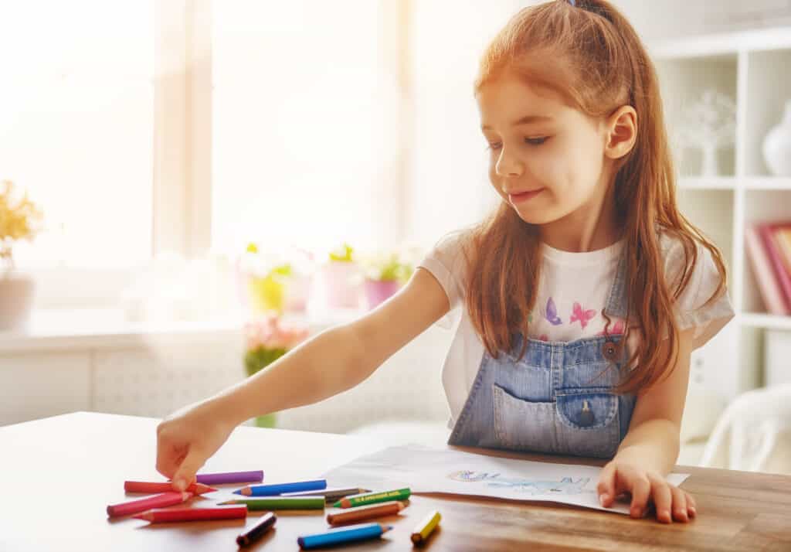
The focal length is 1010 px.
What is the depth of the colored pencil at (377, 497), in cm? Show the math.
Edges: (335, 503), (411, 492)
True span across the view: about 6.7 cm
Span in the image = sqrt((411 - 335)^2 + (503 - 492)^2) = 77 px
Distance from the camera = focal length * true span / span in the image = 1010 * 6.7 / 77 = 87.9 cm
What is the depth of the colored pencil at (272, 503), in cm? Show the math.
Edges: (219, 503), (325, 502)
True span across the view: about 9.2 cm
Span in the image = sqrt((325 - 219)^2 + (503 - 502)^2) = 106 px
Distance from the camera = focal length * true span / span in the image = 1010 * 9.2 / 106 = 87.7 cm
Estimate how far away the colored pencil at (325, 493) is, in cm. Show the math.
Edges: (285, 496), (363, 488)
True span across the view: about 7.0 cm
Span in the image = sqrt((363 - 285)^2 + (496 - 488)^2) = 78 px
Distance from the camera = focal length * true span / span in the image = 1010 * 7.0 / 78 = 90.6 cm
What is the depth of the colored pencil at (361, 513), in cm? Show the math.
Edges: (326, 520), (405, 507)
True span across the view: about 6.7 cm
Span in the image = sqrt((405 - 326)^2 + (520 - 507)^2) = 80 px
Distance from the camera = focal length * true span / span in the image = 1010 * 6.7 / 80 = 84.6 cm
